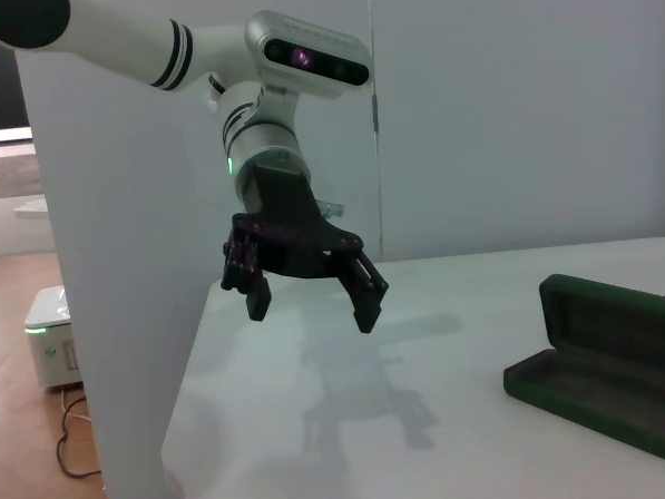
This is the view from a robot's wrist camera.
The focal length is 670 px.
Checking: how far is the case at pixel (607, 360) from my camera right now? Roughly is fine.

About 21 inches from the camera.

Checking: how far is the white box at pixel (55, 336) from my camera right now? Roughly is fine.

About 78 inches from the camera.

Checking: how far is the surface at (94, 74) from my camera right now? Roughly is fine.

About 28 inches from the camera.

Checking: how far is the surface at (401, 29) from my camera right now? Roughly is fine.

About 29 inches from the camera.

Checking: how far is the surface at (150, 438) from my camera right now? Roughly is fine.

About 33 inches from the camera.

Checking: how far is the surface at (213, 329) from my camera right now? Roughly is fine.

About 25 inches from the camera.

